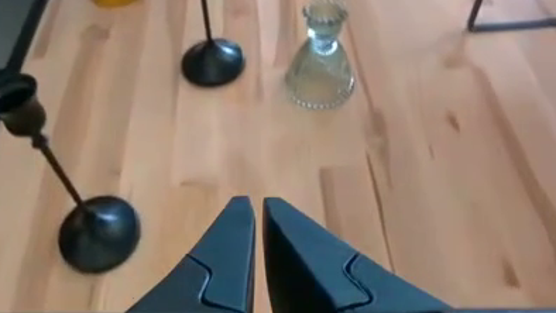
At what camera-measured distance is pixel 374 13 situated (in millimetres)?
535

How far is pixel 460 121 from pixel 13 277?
41.1 centimetres

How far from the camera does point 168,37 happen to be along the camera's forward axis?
514 mm

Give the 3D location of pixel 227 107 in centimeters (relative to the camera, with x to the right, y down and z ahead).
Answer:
(-5.1, -4.8, 45.1)

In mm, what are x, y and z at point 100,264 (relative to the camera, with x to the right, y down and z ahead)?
(-139, 85, 347)

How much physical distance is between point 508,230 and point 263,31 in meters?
0.312

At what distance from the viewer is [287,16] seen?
53.4 centimetres

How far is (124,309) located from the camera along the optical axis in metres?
0.334

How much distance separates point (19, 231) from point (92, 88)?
172mm

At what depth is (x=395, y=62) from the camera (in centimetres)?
48.6

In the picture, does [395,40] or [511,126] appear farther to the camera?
[395,40]

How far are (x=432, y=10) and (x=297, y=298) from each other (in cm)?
52.1

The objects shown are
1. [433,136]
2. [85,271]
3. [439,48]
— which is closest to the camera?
[85,271]

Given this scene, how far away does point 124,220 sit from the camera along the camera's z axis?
362 millimetres

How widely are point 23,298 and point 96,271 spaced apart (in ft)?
0.196

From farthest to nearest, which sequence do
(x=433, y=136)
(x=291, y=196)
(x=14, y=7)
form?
(x=14, y=7), (x=433, y=136), (x=291, y=196)

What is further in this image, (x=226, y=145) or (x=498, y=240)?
(x=226, y=145)

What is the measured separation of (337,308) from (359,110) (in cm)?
39.6

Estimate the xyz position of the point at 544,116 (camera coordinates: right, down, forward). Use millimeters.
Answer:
(239, -37, 444)

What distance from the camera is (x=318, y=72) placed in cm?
44.0

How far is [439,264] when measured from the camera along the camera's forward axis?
0.359m

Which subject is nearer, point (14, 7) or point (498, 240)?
point (498, 240)

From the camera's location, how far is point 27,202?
1.264ft
